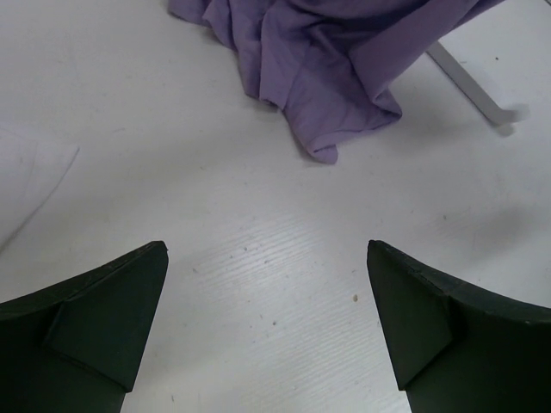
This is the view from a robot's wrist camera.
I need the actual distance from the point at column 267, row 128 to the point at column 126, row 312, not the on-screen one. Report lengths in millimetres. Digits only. 253
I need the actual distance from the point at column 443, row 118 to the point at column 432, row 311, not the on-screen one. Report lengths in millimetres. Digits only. 363
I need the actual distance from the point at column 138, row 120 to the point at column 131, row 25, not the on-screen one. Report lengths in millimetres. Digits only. 131
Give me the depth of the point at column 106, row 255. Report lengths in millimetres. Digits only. 253
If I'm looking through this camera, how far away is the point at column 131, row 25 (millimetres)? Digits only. 360
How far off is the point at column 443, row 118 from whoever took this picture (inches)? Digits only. 15.3
